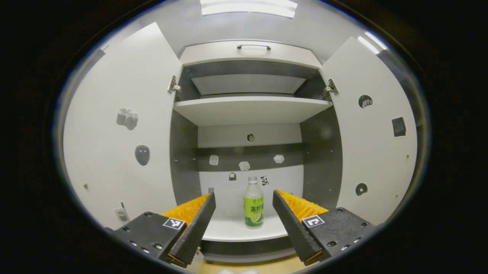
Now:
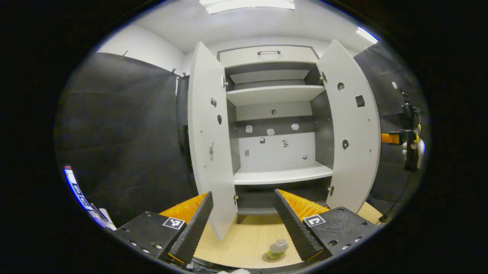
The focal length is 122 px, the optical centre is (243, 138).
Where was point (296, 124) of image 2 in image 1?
[280, 155]
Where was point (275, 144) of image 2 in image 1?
[250, 181]
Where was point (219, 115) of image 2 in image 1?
[140, 148]
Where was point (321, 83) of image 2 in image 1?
[326, 98]
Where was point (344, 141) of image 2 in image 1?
[361, 185]
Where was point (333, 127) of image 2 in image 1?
[342, 162]
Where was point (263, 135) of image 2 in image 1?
[234, 170]
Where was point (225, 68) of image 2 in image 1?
[185, 66]
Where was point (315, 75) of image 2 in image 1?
[312, 87]
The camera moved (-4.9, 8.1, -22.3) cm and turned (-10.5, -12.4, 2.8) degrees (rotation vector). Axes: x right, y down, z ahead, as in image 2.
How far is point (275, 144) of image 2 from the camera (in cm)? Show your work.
Match in image 1: (250, 181)
Lens distortion: too large to triangulate
Estimated depth ≈ 74.3 cm
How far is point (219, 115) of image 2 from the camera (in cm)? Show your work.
Match in image 1: (140, 148)
Lens distortion: too large to triangulate
Estimated depth ≈ 41.7 cm
